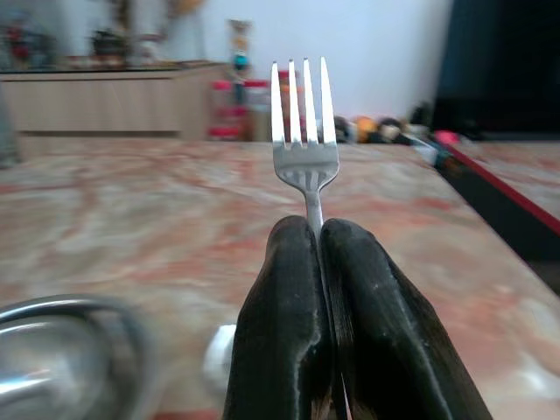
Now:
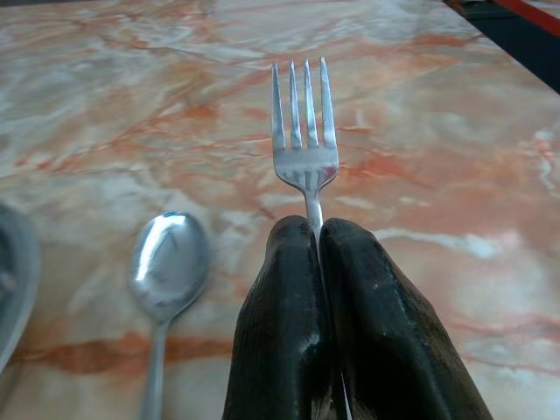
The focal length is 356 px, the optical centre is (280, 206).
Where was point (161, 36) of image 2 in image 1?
[216, 177]
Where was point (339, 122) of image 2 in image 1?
hidden
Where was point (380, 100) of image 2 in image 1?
hidden
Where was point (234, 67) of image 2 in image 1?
[274, 210]
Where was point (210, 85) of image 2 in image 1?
[255, 223]
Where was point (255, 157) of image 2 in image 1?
hidden
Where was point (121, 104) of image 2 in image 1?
[187, 231]
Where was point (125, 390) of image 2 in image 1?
out of view
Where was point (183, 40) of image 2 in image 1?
[234, 183]
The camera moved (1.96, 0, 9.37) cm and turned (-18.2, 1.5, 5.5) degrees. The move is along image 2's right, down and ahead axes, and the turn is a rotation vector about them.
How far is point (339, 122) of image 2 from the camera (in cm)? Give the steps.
Same point in image 1: hidden, so can't triangulate
Depth ≈ 27.6 cm
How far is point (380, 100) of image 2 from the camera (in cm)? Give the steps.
Same point in image 1: hidden, so can't triangulate
Depth ≈ 29.8 cm
